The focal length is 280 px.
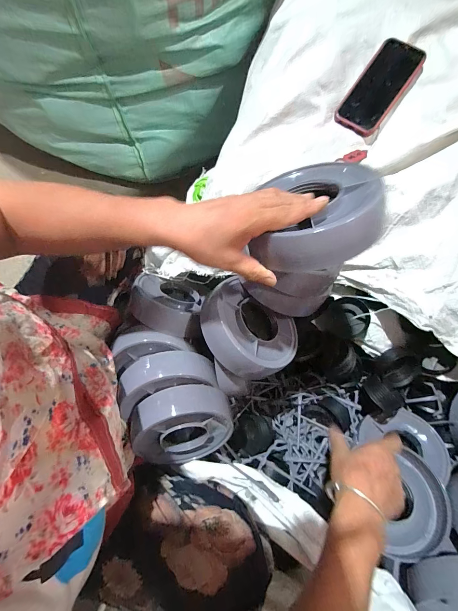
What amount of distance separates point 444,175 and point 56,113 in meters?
0.923

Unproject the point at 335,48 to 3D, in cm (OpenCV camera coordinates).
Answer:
(18.1, -43.5, 48.0)

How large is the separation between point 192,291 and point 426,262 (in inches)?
15.29

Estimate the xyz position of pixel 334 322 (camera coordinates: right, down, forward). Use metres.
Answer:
(0.200, 0.031, 0.535)

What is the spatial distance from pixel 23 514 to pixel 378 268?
523 mm

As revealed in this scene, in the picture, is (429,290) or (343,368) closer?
(429,290)

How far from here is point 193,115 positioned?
817mm

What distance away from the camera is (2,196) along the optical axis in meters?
0.271

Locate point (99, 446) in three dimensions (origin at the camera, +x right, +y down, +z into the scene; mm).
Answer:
(-126, 136, 273)

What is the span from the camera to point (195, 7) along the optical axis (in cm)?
58.5

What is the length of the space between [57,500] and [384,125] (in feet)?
2.186

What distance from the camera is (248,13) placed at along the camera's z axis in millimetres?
647

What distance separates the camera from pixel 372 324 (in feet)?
1.676

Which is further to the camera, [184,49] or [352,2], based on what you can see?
[184,49]

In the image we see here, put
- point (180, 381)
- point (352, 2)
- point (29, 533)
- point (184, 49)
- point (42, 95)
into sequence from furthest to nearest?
point (42, 95) → point (184, 49) → point (352, 2) → point (180, 381) → point (29, 533)

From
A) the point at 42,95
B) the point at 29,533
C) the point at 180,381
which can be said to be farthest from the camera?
the point at 42,95

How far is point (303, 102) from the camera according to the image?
492mm

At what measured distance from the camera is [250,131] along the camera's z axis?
517mm

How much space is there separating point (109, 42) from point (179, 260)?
52.1 centimetres

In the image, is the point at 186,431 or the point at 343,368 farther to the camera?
the point at 343,368

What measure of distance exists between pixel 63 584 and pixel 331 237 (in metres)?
0.333

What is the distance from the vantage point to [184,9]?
58.1cm

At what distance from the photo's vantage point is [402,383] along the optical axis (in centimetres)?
52.6
